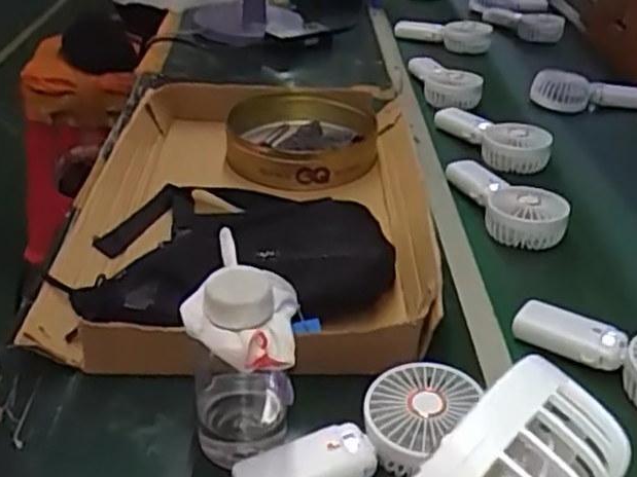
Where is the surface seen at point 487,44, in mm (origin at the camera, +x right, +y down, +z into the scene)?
(292, -336, 1258)

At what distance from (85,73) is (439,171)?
2.795 feet

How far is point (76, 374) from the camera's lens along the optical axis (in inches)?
22.76

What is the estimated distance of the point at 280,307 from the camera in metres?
0.473

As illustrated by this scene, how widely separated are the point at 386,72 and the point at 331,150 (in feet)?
1.273

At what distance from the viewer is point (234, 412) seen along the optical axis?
527 millimetres

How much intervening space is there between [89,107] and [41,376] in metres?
0.978

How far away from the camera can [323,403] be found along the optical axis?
59.2 centimetres

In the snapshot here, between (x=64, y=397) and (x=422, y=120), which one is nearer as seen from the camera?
(x=64, y=397)

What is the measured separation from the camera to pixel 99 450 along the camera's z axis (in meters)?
0.522

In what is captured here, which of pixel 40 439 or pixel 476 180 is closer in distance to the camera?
pixel 40 439

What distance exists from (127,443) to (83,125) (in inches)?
42.18

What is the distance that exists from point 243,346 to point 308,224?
268 mm

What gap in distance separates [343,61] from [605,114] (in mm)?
416

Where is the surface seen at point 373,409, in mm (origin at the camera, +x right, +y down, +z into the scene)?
(38, 120, 512)

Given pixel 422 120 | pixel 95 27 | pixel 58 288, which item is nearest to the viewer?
pixel 58 288

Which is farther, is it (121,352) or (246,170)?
(246,170)

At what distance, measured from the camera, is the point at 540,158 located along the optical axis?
35.45 inches

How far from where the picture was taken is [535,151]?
89.5 cm

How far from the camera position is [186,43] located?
45.06 inches

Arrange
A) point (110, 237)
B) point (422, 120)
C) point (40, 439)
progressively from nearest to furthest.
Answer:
point (40, 439)
point (110, 237)
point (422, 120)

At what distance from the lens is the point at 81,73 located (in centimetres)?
144.1

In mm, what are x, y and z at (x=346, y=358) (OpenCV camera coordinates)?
(22, 96, 584)
